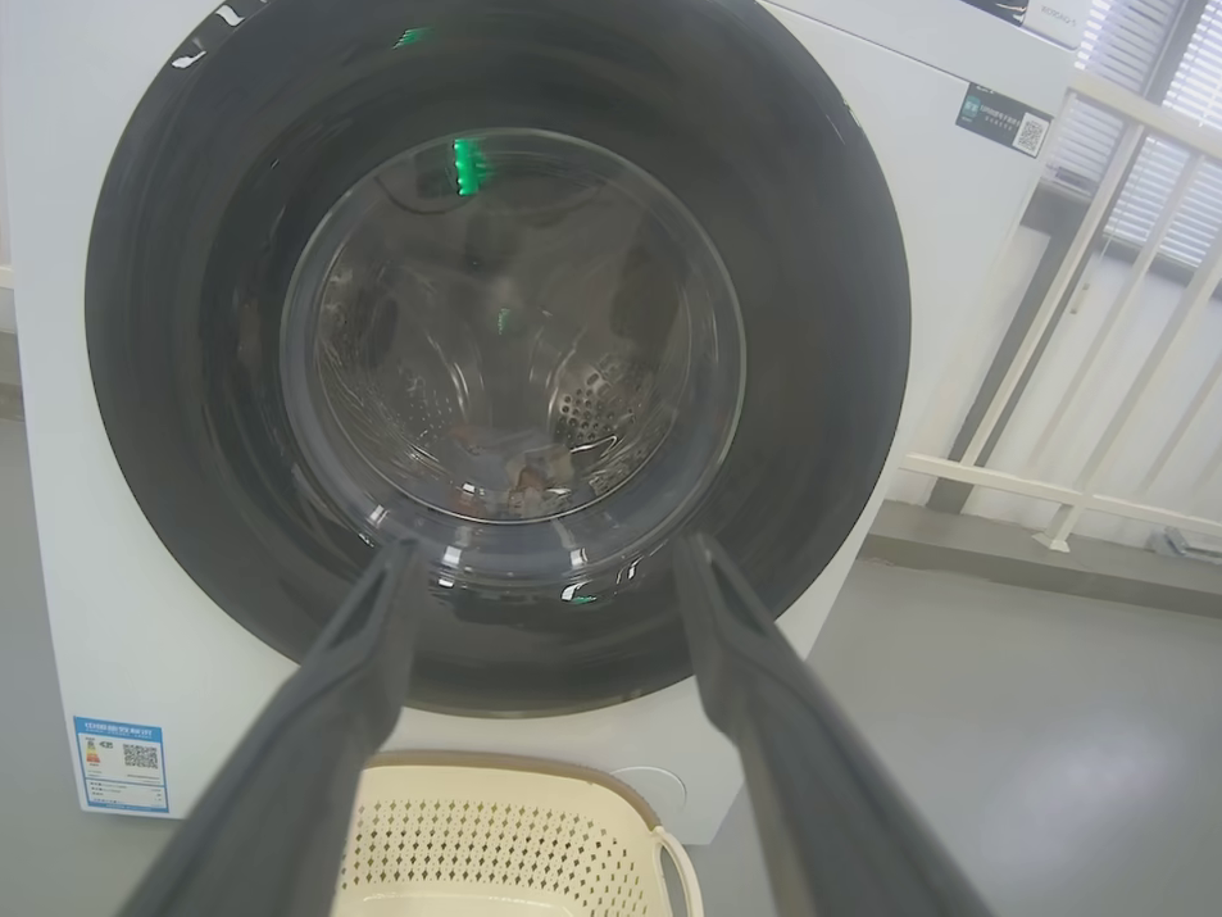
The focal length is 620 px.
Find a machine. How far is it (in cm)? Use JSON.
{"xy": [502, 267], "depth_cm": 37.9}
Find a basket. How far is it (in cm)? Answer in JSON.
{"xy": [491, 835], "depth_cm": 52.4}
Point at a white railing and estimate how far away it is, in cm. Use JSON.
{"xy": [1084, 498], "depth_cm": 136.0}
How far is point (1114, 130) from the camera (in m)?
1.078
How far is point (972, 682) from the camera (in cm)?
98.6
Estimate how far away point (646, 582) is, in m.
0.428
